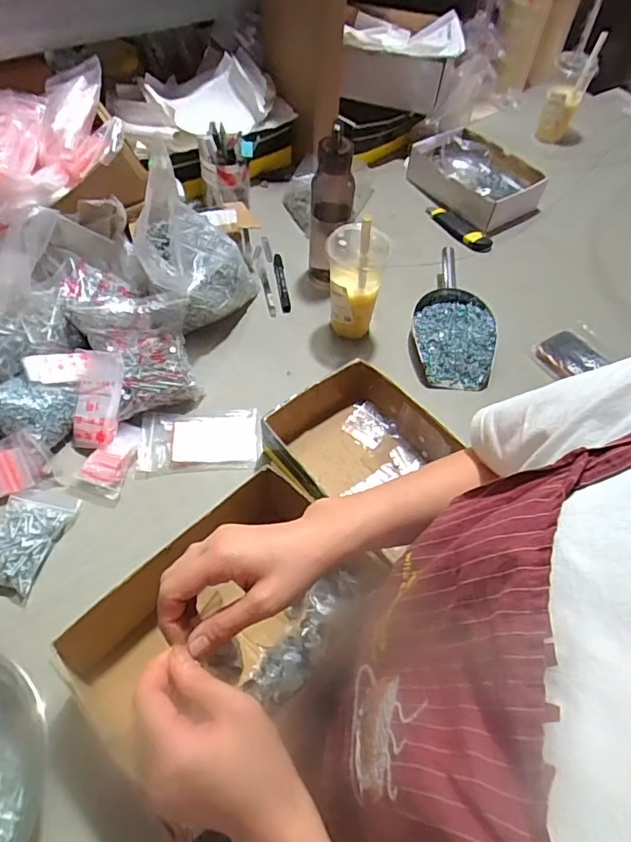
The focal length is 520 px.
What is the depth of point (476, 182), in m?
1.008
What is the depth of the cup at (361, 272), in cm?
77.1
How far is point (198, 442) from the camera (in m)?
0.701
